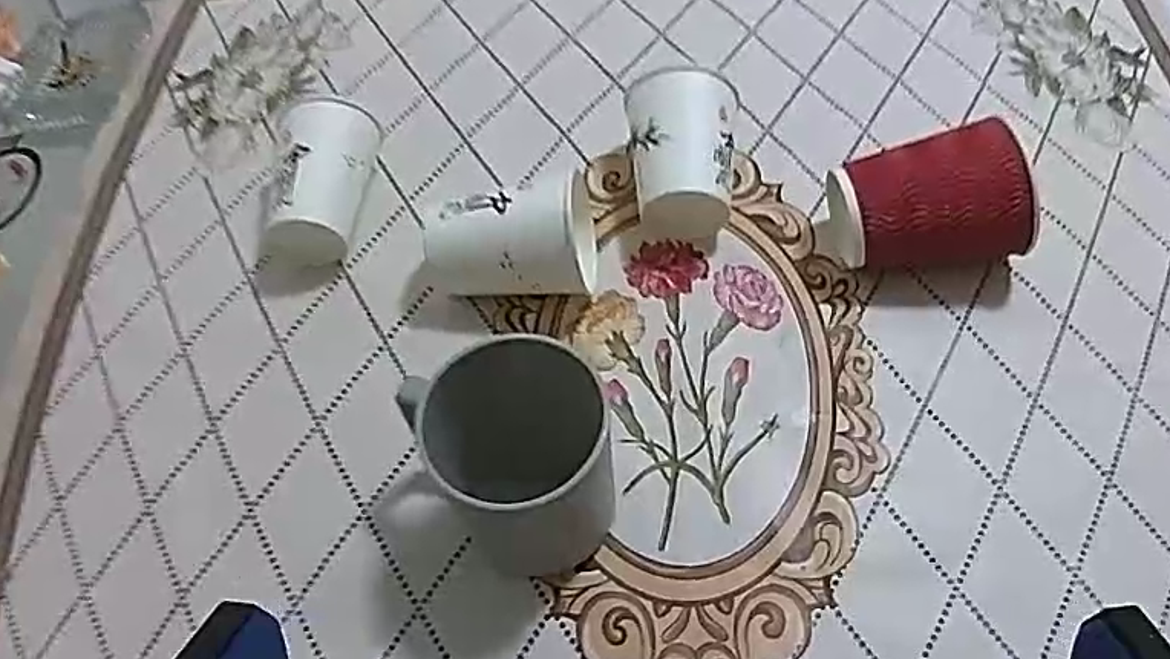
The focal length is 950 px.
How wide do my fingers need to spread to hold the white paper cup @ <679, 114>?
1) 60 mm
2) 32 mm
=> 1) 60 mm
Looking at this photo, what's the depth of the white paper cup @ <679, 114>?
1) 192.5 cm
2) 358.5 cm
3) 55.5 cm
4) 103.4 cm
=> 3) 55.5 cm
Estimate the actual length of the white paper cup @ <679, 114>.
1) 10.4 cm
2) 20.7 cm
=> 1) 10.4 cm
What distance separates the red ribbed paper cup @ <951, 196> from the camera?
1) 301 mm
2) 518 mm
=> 2) 518 mm
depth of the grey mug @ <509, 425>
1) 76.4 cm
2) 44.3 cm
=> 2) 44.3 cm
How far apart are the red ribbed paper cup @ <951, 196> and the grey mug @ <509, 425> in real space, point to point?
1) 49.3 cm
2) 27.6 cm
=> 2) 27.6 cm
